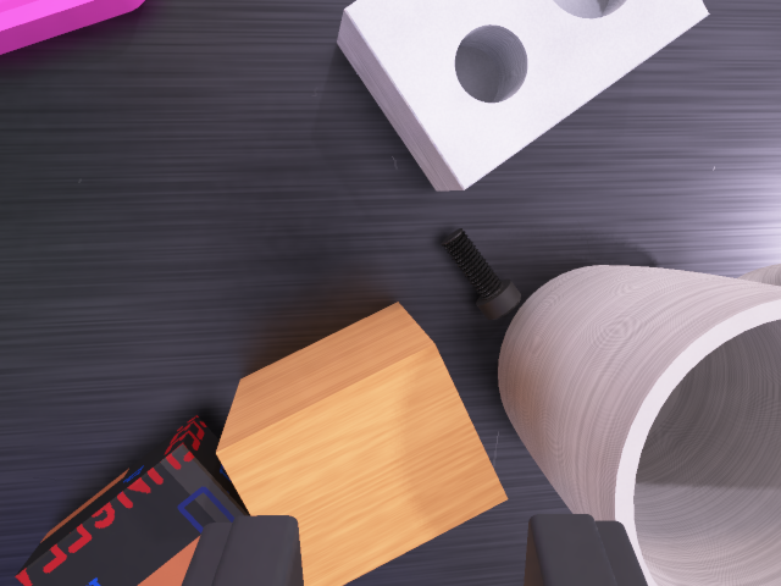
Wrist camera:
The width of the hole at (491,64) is 22 mm.
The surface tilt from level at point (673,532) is 88 degrees.
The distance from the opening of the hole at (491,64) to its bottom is 31 mm.
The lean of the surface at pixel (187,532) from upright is 90 degrees.
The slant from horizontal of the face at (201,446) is 90 degrees.
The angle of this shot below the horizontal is 79 degrees.
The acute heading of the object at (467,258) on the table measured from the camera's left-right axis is 52 degrees.
